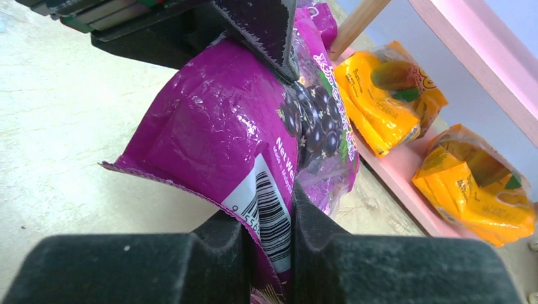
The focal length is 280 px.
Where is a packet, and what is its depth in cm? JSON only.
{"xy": [467, 180], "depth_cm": 33.7}
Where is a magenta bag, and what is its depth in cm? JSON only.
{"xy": [240, 134], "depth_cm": 8.5}
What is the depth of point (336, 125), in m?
0.158
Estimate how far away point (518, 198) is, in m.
0.340
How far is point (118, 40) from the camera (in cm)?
8.3
